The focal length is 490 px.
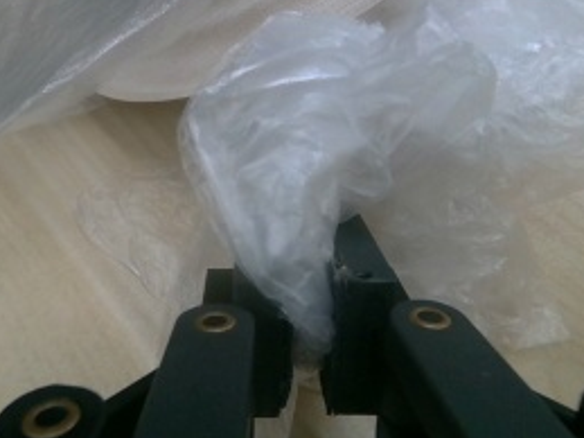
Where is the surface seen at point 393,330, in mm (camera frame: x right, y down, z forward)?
(14, 16, 71)

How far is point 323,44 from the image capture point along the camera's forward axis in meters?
0.097

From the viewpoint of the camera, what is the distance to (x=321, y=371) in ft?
0.270

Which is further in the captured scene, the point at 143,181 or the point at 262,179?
the point at 143,181

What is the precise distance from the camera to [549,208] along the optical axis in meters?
0.122

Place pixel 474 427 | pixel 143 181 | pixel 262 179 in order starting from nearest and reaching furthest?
pixel 474 427
pixel 262 179
pixel 143 181

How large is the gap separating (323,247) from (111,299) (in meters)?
0.062

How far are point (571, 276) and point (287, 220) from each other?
8.3 cm

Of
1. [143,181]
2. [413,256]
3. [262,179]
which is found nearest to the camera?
[262,179]

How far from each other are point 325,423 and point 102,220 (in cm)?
7.6

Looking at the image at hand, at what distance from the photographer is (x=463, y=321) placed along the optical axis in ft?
0.237

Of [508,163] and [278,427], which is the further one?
[508,163]

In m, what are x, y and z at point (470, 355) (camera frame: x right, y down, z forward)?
(0.023, 0.017, 0.065)

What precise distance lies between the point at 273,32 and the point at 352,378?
0.215ft

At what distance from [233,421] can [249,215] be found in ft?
0.121

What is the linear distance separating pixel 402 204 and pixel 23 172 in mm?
101

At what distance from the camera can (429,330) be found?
7.0 cm

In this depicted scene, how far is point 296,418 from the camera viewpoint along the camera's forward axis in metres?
0.089

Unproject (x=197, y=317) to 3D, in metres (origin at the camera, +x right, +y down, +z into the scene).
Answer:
(-0.014, 0.014, 0.070)

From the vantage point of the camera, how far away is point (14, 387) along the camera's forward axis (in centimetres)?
10.5

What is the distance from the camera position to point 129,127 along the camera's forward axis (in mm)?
141

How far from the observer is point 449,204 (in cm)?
10.9

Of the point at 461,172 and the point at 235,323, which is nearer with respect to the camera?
the point at 235,323
